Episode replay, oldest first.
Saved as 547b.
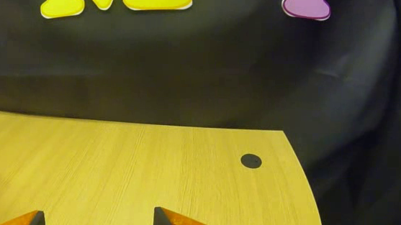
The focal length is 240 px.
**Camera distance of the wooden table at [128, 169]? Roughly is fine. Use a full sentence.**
The camera sees the wooden table at [128, 169] at a depth of 48 cm.

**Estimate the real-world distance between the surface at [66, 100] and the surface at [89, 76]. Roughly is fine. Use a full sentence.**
distance from the surface at [66, 100] to the surface at [89, 76] is roughly 12 cm

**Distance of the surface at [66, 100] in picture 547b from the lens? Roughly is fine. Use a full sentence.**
The surface at [66, 100] in picture 547b sits 58 cm from the camera.

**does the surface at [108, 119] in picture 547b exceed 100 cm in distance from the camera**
no

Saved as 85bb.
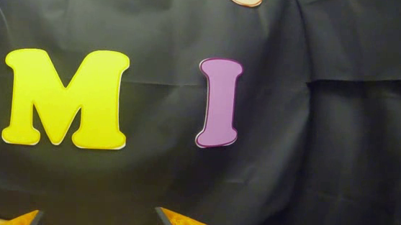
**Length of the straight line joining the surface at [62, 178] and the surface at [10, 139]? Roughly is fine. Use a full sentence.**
From the surface at [62, 178] to the surface at [10, 139] it is 20 cm.

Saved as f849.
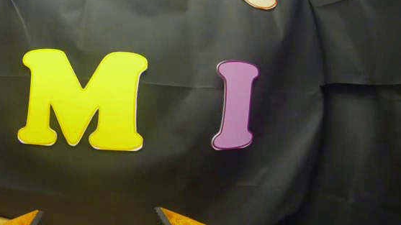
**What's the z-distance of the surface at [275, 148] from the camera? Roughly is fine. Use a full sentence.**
The camera is separated from the surface at [275, 148] by 79 cm.

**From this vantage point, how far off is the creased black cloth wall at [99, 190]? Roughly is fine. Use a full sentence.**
Looking through the camera, the creased black cloth wall at [99, 190] is about 60 cm away.

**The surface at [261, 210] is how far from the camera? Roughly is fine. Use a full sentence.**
From the lens, the surface at [261, 210] is about 81 cm away.

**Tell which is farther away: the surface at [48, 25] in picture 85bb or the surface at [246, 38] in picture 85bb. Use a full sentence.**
Comparing how far the surface at [48, 25] in picture 85bb and the surface at [246, 38] in picture 85bb are from the camera, the farther is the surface at [246, 38] in picture 85bb.

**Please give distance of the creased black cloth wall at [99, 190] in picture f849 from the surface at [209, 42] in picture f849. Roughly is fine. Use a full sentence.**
Measured point to point, the creased black cloth wall at [99, 190] in picture f849 and the surface at [209, 42] in picture f849 are 62 cm apart.

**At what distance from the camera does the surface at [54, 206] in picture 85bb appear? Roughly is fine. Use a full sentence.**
From the lens, the surface at [54, 206] in picture 85bb is about 56 cm away.

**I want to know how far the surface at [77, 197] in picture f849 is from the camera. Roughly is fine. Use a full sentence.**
The depth at the surface at [77, 197] in picture f849 is 58 cm.

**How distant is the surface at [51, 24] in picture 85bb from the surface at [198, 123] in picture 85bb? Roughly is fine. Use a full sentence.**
The distance of the surface at [198, 123] in picture 85bb from the surface at [51, 24] in picture 85bb is about 57 cm.

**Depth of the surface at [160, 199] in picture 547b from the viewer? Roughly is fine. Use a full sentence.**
Along the camera's viewing axis, the surface at [160, 199] in picture 547b is 42 cm out.

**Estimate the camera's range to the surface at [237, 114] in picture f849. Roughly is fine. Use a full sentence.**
The distance between the lens and the surface at [237, 114] in picture f849 is 73 cm.

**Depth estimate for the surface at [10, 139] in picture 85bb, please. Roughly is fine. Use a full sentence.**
From where the picture was taken, the surface at [10, 139] in picture 85bb is about 48 cm away.

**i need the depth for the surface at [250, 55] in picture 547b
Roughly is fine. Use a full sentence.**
The camera sees the surface at [250, 55] in picture 547b at a depth of 54 cm.

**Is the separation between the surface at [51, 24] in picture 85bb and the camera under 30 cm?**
no

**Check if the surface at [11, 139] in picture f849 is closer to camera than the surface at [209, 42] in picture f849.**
yes

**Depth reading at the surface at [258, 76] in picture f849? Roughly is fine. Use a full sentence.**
The photo places the surface at [258, 76] in picture f849 at a depth of 76 cm.

